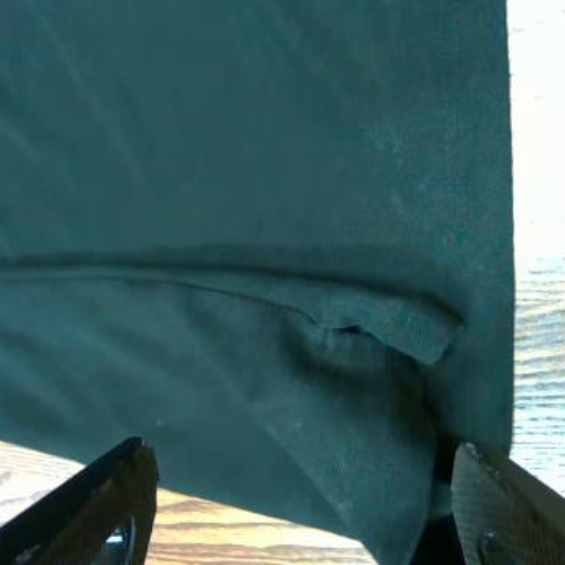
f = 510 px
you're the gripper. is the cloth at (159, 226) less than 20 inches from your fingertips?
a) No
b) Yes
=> b) Yes
